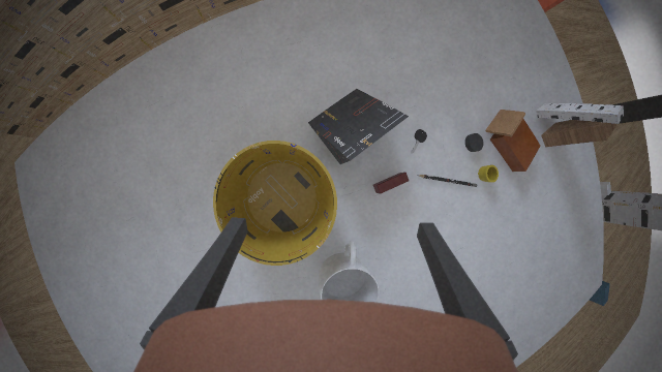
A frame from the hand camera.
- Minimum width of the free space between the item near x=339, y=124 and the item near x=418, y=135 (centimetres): 5.7
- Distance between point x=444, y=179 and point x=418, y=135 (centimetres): 10.2
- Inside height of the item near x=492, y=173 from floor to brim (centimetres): 2.9
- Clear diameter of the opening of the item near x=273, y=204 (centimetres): 16.5
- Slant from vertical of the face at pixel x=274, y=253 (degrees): 3
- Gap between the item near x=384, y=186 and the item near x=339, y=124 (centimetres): 6.7
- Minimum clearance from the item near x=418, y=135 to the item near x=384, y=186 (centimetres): 4.5
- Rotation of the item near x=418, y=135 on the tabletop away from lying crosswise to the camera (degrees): 60
